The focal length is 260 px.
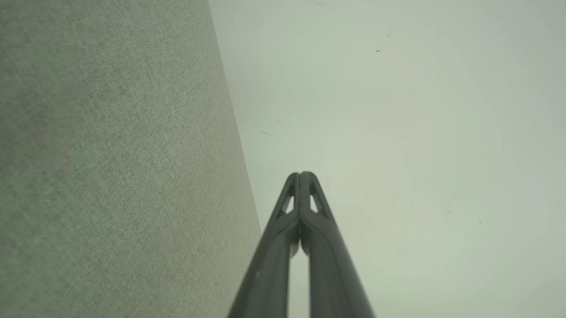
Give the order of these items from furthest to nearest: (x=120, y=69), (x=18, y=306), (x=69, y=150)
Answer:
(x=120, y=69), (x=69, y=150), (x=18, y=306)

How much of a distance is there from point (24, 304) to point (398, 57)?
0.526 m

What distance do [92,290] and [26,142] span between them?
0.310 ft

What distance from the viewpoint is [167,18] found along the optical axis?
0.796 ft

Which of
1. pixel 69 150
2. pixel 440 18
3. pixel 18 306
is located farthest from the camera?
pixel 440 18

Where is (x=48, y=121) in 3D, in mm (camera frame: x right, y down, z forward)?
(-120, -19, 133)

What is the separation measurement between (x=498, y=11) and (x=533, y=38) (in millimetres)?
78

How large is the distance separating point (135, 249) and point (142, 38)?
0.163 meters

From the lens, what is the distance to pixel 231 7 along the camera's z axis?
1.491ft

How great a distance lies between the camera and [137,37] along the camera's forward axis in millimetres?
201

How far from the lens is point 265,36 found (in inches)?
18.41

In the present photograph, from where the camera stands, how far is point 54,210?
5.29 inches

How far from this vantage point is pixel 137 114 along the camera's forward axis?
195 mm

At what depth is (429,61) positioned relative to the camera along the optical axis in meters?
0.438

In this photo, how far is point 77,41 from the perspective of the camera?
150 mm

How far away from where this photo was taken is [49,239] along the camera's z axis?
0.131m

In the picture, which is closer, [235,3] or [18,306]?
[18,306]

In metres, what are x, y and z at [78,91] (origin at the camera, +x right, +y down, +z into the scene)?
(-0.117, -0.039, 0.151)

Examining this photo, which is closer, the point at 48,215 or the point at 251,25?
the point at 48,215

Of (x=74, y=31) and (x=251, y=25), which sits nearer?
(x=74, y=31)

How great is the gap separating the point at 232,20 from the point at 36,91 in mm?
398

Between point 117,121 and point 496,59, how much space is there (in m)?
0.553

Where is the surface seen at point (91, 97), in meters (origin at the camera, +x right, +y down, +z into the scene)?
(-0.116, -0.037, 0.159)
